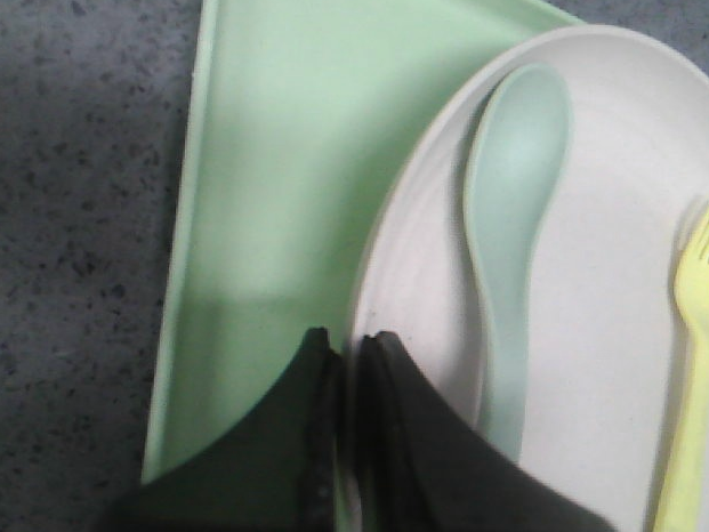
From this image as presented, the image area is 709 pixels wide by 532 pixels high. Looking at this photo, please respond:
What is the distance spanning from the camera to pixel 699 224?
0.224m

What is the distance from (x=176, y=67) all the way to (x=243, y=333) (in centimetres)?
7.1

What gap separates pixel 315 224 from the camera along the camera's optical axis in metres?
0.158

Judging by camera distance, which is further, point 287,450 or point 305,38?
point 305,38

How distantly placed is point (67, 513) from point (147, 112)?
0.308 feet

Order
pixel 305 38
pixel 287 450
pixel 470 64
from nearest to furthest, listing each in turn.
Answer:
pixel 287 450 < pixel 305 38 < pixel 470 64

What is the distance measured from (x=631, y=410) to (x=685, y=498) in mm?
36

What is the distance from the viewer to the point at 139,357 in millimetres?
135

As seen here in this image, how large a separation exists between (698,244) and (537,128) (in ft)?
0.325

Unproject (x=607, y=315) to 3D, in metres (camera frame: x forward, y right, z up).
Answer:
(0.206, 0.092, -0.018)

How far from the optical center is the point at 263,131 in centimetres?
15.2

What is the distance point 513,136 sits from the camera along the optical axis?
17.2 centimetres

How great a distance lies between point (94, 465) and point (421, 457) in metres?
0.088

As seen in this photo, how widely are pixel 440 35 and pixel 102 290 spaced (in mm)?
134

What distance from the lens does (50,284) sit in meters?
0.127

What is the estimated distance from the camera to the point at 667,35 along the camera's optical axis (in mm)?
263

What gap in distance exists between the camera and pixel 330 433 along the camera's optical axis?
81mm

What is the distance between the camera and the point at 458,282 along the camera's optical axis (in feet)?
0.558

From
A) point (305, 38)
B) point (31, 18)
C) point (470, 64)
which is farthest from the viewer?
point (470, 64)

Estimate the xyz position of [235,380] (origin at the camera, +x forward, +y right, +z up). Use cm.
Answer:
(14.3, -3.0, -2.9)

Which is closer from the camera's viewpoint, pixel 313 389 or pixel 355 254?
pixel 313 389

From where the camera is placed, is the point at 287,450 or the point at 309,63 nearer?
the point at 287,450

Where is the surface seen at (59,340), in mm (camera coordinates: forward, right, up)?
(127, -66, -17)
